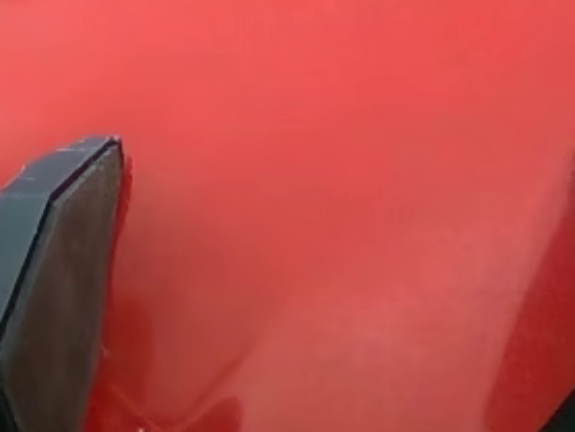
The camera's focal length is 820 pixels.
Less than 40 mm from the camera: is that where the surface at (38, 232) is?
Nope.
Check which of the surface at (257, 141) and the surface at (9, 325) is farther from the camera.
surface at (257, 141)
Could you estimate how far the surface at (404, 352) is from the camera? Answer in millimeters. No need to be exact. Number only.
120
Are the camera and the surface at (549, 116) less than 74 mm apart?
Nope.
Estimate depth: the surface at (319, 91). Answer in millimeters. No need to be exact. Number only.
129
